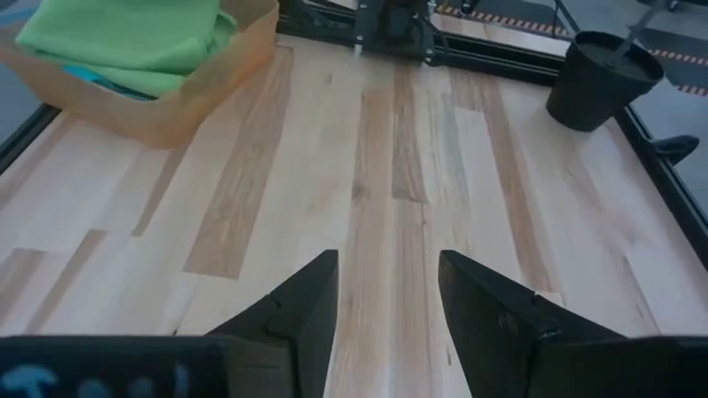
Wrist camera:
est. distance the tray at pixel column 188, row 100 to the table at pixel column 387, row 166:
22 cm
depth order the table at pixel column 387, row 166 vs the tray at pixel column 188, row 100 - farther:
The table
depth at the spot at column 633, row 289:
36 cm
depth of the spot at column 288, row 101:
45 cm
